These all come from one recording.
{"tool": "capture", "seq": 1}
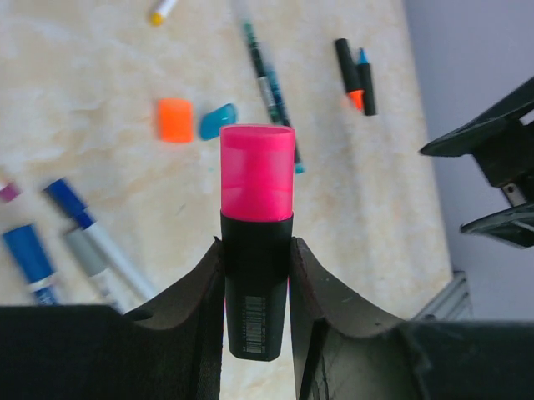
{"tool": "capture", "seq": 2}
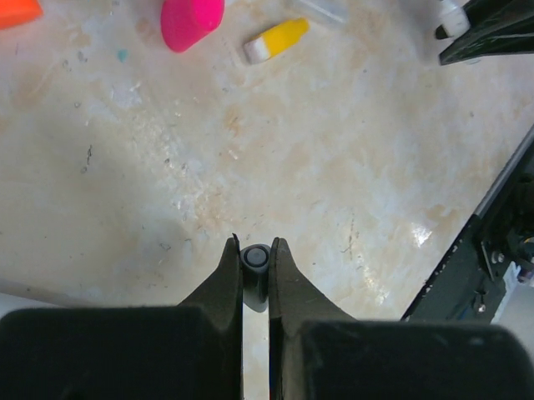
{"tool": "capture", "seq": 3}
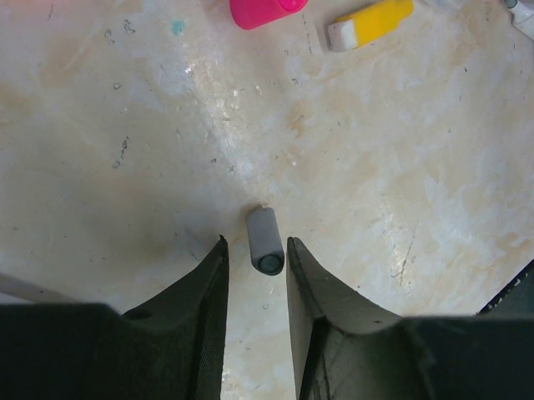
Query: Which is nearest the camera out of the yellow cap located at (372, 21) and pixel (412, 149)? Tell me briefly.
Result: The yellow cap located at (372, 21) is closest.
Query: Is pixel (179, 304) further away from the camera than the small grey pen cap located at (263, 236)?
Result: No.
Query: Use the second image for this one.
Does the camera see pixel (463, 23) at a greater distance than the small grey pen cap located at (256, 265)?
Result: Yes.
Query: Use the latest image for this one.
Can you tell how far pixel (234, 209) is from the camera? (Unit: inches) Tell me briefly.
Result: 6.0 inches from the camera.
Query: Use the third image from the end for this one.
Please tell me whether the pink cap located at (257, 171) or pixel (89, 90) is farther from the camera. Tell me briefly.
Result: My answer is pixel (89, 90).
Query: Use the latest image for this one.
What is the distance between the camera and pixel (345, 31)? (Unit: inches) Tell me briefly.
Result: 5.7 inches from the camera.
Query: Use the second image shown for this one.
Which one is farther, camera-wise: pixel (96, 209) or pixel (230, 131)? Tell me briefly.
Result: Pixel (230, 131).
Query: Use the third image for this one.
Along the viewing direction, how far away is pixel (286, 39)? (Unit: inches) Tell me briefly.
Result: Close to 5.7 inches.
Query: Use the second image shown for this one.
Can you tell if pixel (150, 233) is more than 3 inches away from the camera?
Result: Yes.
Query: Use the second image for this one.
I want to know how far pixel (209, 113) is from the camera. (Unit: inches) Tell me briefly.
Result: Close to 7.0 inches.
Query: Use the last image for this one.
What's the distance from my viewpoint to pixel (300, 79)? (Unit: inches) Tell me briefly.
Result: Estimated at 6.0 inches.
